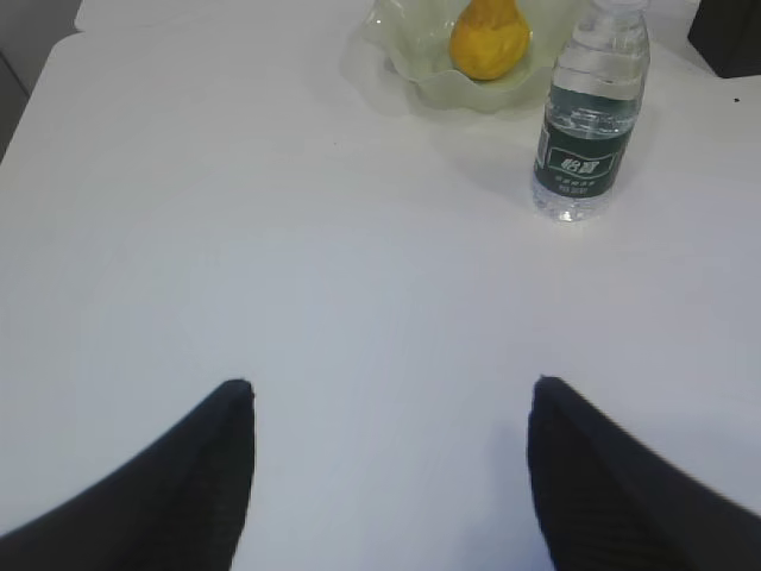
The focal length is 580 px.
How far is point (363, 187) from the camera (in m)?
0.479
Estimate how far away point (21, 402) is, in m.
0.377
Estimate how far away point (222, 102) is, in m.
0.556
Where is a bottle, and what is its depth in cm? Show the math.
Pixel: (603, 62)
Edge pixels: (548, 98), (637, 117)
Apparent span = √((637 − 548)² + (117 − 98)²) = 91 px
True span ≈ 5.7 cm
Depth = focal length × true span / apparent span = 580 × 5.7 / 91 = 36.3 cm
